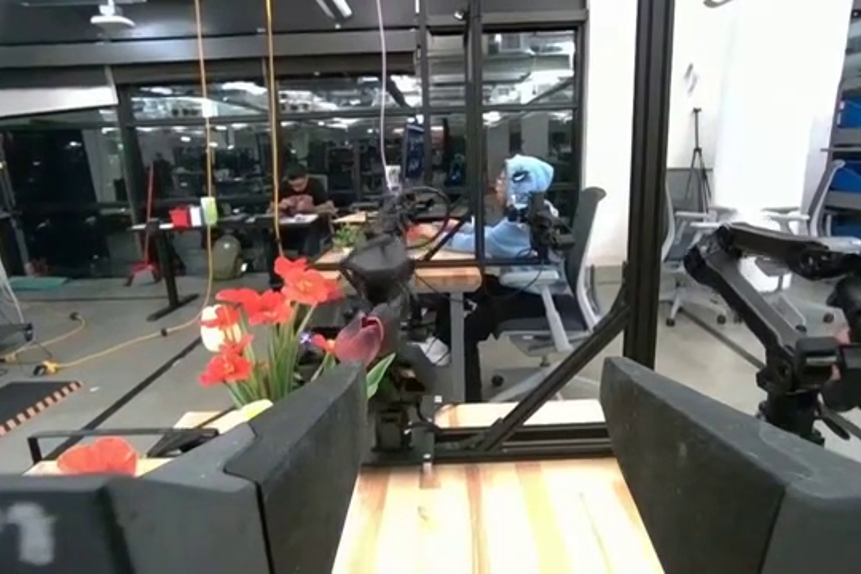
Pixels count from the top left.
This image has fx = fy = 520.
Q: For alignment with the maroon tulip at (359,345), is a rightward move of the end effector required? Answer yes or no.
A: No
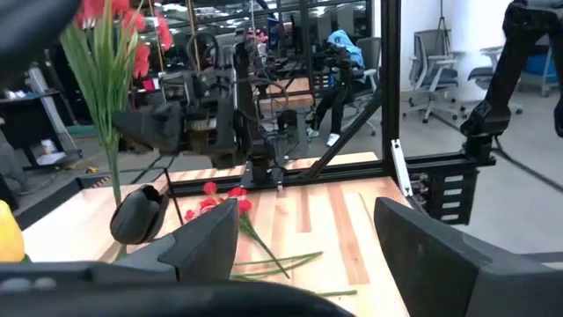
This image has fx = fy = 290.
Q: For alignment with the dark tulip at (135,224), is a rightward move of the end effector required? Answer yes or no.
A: No
